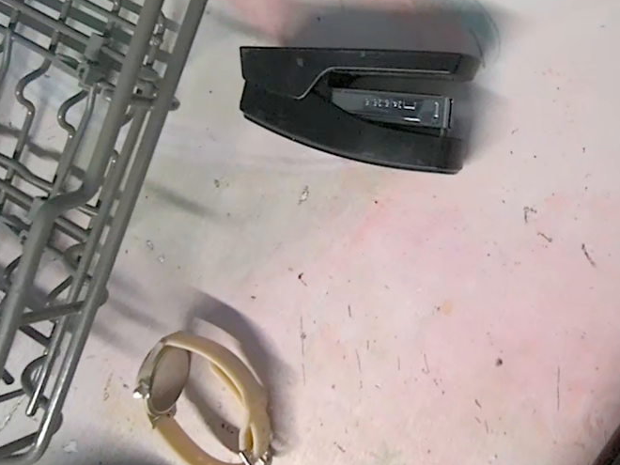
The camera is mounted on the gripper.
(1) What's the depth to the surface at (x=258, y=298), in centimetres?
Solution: Maybe 32.7 centimetres.
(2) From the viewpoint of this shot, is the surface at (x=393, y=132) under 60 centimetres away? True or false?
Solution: true
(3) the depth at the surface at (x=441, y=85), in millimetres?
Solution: It's roughly 271 millimetres from the lens.
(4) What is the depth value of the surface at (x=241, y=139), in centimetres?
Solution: Looks like 32.5 centimetres.
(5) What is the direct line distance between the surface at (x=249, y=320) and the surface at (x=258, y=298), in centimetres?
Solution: 1.1 centimetres
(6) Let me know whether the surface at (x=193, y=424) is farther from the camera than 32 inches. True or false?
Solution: false
